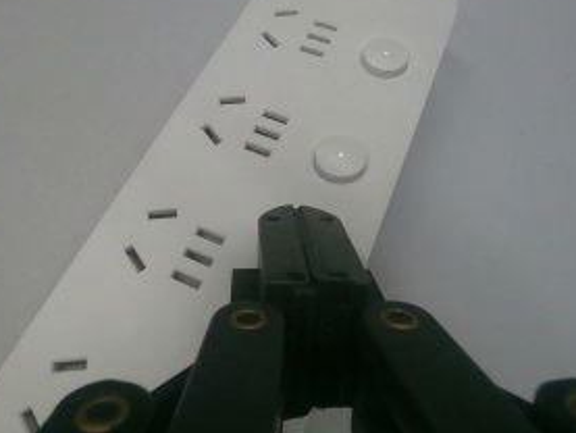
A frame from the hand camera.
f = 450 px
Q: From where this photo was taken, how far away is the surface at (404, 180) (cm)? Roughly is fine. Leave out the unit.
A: 17
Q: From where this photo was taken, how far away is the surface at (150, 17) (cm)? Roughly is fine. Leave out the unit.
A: 19
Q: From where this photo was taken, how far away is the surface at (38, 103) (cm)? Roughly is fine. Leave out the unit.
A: 17
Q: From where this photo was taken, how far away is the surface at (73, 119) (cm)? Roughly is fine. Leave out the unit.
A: 17
